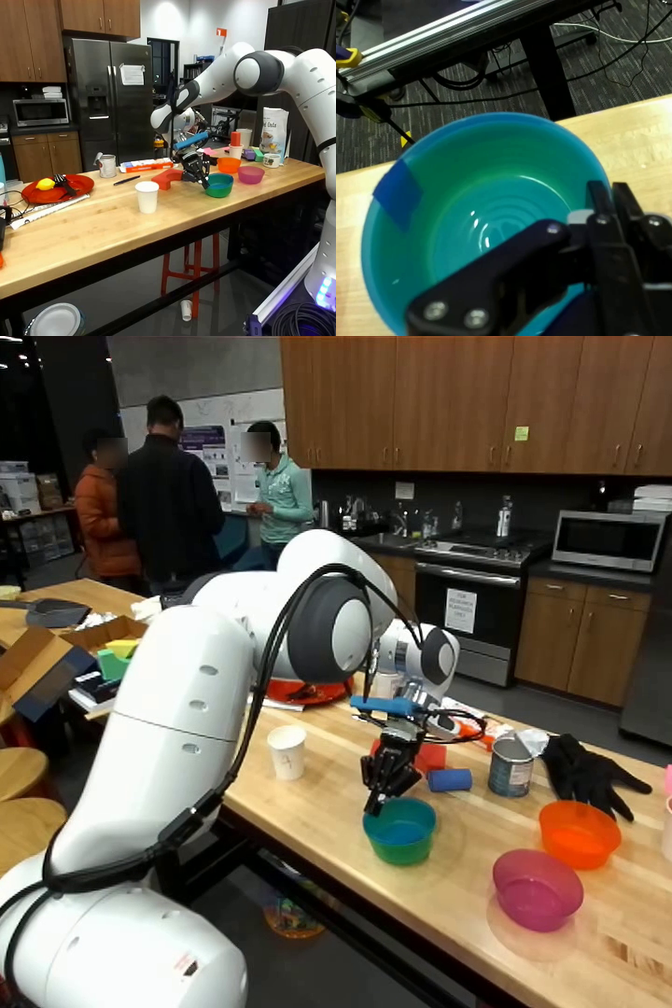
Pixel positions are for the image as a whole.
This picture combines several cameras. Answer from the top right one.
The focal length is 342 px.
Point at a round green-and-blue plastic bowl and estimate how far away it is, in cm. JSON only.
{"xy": [473, 187], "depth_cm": 20.9}
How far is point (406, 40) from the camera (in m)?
0.479
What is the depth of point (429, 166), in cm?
19.5
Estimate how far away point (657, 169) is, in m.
0.215
